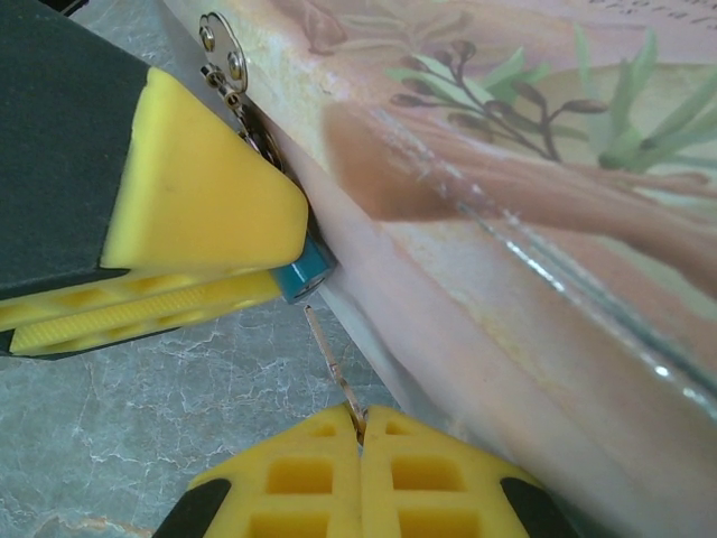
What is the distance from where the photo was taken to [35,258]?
0.060 m

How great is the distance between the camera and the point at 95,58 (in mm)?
69

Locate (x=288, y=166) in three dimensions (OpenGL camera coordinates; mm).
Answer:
(-16, 22, -96)

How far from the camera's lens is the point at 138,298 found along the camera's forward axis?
79mm

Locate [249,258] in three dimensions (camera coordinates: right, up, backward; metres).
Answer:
(-0.021, 0.001, -0.081)

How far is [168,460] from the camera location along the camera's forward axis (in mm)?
214

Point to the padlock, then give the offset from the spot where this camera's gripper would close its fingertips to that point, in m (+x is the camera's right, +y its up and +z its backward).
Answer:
(306, 276), offset (-0.012, 0.033, 0.000)

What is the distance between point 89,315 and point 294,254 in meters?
0.044

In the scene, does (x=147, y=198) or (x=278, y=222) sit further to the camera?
(x=278, y=222)

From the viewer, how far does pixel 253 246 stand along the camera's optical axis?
0.082 metres

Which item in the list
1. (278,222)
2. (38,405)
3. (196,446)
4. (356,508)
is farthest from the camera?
(38,405)

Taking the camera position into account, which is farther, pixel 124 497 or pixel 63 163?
pixel 124 497

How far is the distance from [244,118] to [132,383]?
0.675ft

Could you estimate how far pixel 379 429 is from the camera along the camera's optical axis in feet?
0.261

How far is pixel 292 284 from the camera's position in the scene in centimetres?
9.5

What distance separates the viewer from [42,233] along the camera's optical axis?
6.1 cm

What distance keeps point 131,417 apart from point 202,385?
0.047m

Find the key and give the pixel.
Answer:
[336, 369]

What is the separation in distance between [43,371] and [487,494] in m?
0.314
